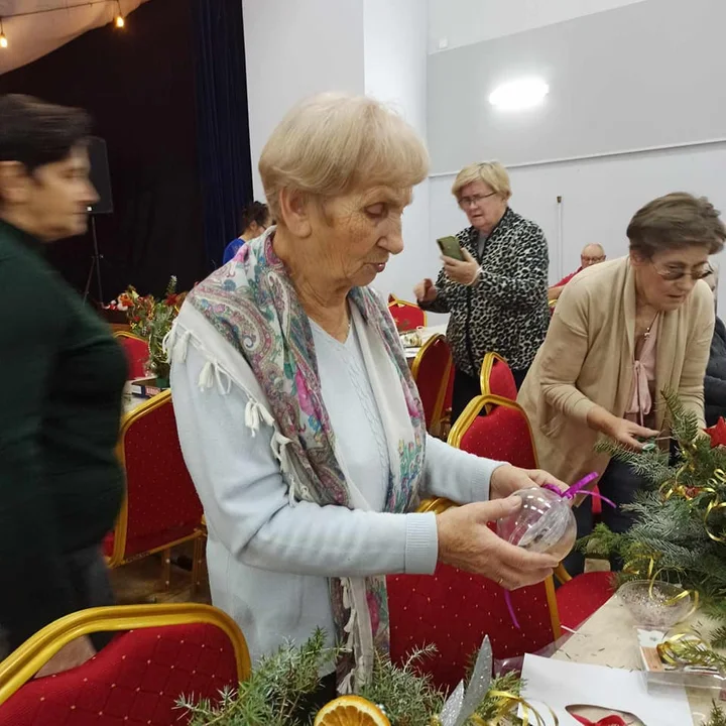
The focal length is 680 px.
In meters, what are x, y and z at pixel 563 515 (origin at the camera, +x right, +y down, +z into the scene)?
(0.30, 0.23, 1.01)

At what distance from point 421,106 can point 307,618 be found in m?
5.83

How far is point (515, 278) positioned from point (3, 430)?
6.86ft

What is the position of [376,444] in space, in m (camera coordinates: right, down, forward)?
(0.02, 0.13, 1.10)

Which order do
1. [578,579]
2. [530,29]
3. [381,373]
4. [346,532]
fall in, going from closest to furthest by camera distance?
[346,532] → [381,373] → [578,579] → [530,29]

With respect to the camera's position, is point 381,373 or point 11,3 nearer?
point 381,373

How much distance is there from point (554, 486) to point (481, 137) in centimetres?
536

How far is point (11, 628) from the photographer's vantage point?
45.1 inches

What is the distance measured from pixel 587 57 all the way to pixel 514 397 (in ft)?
14.0

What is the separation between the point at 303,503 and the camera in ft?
3.21

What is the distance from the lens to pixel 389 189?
101 cm

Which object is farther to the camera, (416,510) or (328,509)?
(416,510)

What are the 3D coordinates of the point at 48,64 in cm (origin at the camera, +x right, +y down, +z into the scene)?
(-333, -317, 718)

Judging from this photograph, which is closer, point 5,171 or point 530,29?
point 5,171

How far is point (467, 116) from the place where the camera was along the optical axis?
19.7 feet

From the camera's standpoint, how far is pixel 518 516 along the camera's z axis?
104 centimetres

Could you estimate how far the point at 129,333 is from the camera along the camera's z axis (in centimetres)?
351

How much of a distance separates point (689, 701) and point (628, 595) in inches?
9.2

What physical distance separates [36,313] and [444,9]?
596 cm

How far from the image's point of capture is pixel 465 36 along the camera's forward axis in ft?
19.6

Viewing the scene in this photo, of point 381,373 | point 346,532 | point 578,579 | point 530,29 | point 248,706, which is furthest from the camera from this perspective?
point 530,29

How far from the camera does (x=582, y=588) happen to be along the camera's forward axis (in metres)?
1.67

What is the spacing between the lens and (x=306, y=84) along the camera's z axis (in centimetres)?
561
